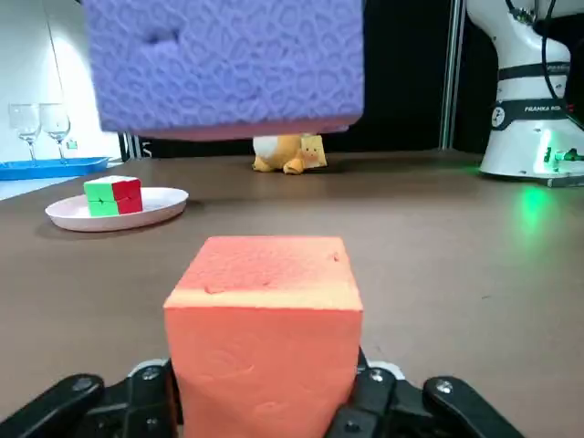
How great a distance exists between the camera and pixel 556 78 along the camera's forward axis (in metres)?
0.616

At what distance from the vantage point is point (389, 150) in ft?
4.428

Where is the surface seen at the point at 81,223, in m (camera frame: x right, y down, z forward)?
(-0.255, -0.001, 0.423)

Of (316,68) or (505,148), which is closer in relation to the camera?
(316,68)

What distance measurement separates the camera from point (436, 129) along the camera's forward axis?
133.5cm

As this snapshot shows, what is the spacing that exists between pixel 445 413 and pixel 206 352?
70 millimetres

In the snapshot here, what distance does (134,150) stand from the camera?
4.209ft

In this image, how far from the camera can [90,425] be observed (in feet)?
0.311

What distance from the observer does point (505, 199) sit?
543 millimetres

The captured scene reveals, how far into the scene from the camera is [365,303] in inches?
9.95

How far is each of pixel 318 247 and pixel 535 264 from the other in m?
0.258

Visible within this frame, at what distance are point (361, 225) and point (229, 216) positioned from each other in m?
0.179

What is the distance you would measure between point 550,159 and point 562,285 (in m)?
0.478

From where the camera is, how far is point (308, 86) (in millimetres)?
79

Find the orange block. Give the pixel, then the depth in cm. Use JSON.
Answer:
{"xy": [265, 320], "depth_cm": 10.8}

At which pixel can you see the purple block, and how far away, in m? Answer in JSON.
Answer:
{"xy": [224, 63], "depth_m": 0.078}

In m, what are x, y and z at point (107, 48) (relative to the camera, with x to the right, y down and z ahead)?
(-0.040, -0.038, 0.076)

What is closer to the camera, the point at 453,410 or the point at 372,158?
the point at 453,410

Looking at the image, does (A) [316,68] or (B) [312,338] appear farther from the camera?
(B) [312,338]
